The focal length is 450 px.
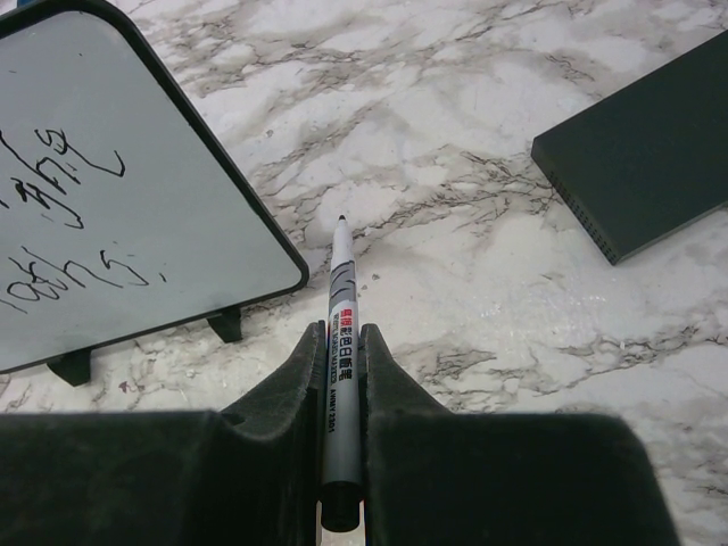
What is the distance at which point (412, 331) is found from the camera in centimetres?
31.5

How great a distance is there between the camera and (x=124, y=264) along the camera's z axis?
278 millimetres

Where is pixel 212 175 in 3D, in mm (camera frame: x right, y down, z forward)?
(-81, -52, 232)

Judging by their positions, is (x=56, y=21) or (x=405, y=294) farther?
(x=405, y=294)

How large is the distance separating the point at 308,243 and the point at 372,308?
75 millimetres

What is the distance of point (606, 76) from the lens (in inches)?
12.99

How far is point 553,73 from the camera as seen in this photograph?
34.1 centimetres

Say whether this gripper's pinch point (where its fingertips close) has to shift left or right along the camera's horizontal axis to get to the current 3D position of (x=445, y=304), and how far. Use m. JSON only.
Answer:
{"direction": "right", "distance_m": 0.061}

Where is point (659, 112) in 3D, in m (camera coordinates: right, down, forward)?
(0.191, -0.108, 0.289)

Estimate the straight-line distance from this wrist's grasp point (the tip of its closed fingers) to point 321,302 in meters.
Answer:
0.190

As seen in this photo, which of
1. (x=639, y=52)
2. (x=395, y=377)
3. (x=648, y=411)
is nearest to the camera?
(x=395, y=377)

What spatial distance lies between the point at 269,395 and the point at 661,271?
0.290m

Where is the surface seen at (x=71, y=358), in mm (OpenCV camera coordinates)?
(-239, 67, 355)

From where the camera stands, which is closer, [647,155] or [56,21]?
[56,21]

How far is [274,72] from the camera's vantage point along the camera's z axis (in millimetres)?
408

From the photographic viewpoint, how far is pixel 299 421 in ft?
0.244

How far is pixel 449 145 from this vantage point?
1.135 feet

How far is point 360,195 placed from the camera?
1.158ft

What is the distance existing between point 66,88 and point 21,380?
31.6 cm

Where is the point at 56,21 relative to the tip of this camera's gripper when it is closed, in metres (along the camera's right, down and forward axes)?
(-0.112, -0.116, 0.017)

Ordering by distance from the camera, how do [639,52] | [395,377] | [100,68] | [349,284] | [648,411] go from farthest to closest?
[639,52], [648,411], [100,68], [349,284], [395,377]

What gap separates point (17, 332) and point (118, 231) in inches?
5.90

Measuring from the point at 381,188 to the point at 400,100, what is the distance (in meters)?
0.080

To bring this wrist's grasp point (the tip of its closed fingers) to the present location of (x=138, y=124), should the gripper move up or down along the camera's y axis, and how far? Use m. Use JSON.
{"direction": "up", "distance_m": 0.089}

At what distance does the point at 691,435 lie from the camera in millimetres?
260

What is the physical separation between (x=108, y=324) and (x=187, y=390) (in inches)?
2.99
